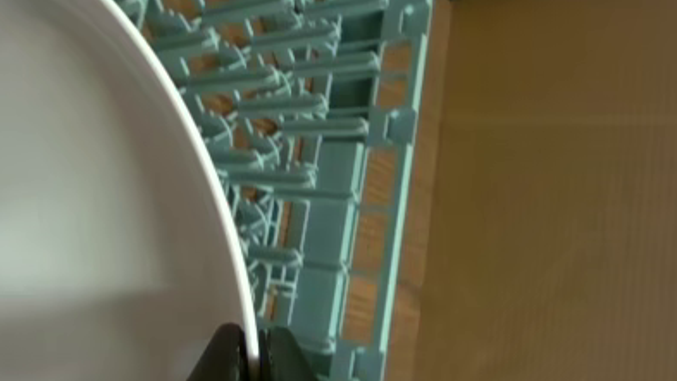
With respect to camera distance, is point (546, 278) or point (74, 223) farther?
point (546, 278)

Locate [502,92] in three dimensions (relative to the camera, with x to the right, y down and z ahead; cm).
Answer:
(18.9, -11.7, 68.7)

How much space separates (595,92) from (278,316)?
0.416 m

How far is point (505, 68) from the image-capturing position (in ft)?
2.260

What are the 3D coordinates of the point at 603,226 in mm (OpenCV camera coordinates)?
(262, 35, 610)

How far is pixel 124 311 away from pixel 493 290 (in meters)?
0.585

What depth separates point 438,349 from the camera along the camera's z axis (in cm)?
68.1

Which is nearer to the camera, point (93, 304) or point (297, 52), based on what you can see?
point (93, 304)

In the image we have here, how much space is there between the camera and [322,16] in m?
0.461

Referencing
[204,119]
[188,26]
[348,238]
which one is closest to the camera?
[188,26]

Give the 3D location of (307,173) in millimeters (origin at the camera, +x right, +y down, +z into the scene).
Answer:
(-27, -14, 456)

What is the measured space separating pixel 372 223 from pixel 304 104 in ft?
0.440

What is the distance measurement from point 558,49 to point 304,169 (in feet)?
1.213

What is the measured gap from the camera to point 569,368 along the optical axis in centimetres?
60.7

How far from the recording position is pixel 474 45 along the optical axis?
28.15 inches

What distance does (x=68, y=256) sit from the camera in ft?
0.388

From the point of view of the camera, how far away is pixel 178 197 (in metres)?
0.113

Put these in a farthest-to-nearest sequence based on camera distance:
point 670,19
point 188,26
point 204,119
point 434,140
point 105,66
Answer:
point 434,140 → point 670,19 → point 204,119 → point 188,26 → point 105,66

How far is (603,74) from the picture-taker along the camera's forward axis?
63.1cm

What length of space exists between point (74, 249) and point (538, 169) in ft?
1.968

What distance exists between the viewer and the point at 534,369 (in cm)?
62.3

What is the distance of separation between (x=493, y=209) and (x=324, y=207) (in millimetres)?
277

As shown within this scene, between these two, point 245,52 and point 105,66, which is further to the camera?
point 245,52
